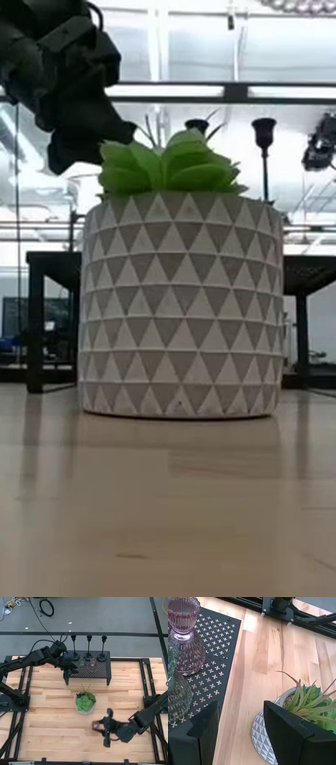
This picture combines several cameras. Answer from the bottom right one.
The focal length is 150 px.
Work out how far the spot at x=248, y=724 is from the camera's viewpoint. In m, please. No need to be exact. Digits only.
0.35

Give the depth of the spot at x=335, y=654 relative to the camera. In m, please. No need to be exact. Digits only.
0.61

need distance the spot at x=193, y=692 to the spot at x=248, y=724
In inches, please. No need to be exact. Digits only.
7

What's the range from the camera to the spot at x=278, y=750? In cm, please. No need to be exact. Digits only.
9

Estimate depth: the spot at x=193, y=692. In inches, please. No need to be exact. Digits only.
8

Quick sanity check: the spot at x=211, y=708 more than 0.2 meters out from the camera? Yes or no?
No.

